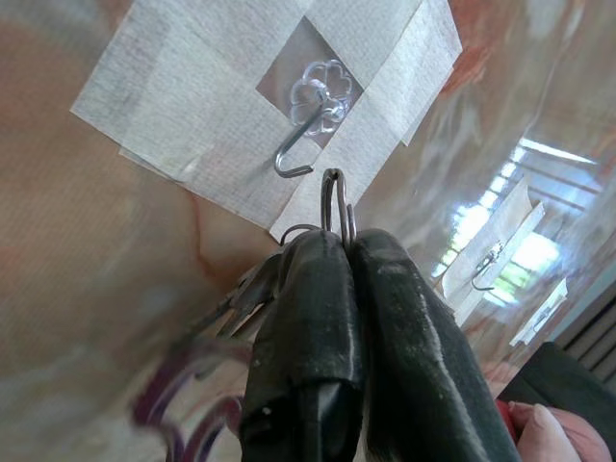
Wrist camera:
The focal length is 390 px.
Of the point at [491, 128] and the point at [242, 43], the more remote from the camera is the point at [491, 128].
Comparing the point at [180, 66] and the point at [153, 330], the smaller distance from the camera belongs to the point at [180, 66].
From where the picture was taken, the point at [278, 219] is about 5.1 in away.
